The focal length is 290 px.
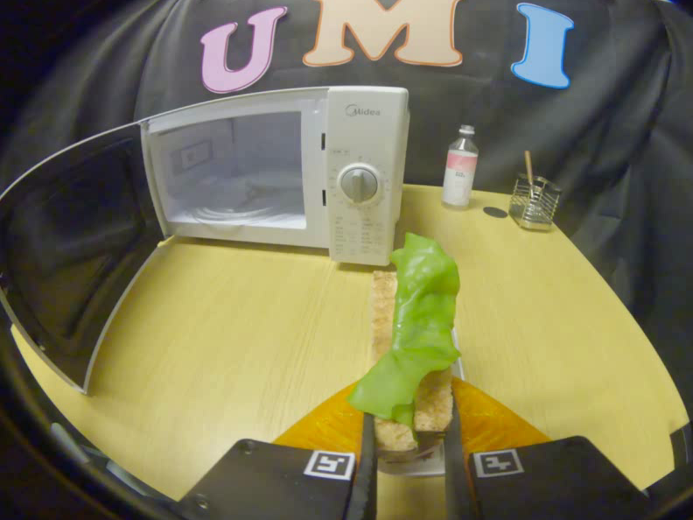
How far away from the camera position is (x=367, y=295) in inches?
13.41

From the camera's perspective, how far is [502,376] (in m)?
0.225

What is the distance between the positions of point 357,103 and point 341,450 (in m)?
0.300

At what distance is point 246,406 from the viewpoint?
8.44 inches

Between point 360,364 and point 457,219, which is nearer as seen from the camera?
point 360,364

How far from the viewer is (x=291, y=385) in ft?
0.773

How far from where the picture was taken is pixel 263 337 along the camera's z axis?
0.285 m

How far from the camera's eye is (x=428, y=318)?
4.37 inches

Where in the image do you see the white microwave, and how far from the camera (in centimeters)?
[362,177], 29.3 centimeters

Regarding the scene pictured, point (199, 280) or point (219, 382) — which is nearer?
point (219, 382)

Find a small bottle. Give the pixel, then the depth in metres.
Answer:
(461, 168), 0.492 metres

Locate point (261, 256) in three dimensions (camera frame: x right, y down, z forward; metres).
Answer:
(-0.131, -0.005, 0.413)

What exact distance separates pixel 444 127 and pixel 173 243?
0.632m

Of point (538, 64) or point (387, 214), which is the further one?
point (538, 64)

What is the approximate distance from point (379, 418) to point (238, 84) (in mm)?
814

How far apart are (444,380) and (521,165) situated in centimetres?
69.2

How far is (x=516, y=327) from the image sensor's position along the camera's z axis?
0.278 m

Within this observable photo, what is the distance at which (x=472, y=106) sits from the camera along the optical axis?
1.646ft

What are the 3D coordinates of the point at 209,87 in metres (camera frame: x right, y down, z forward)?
(-0.410, -0.515, 0.561)

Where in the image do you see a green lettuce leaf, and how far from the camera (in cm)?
[419, 318], 11.1 cm
